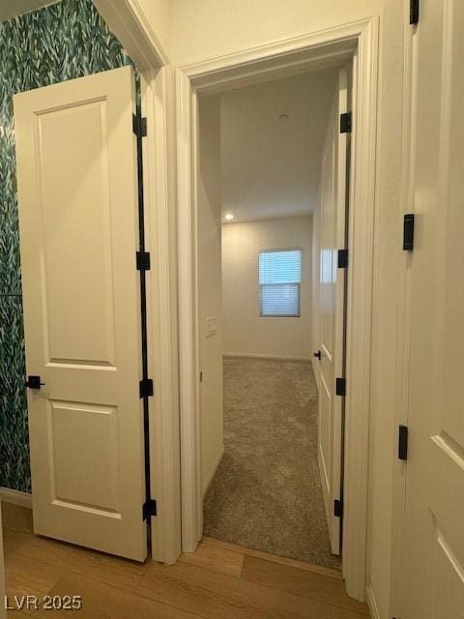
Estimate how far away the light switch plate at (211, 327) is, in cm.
199.3
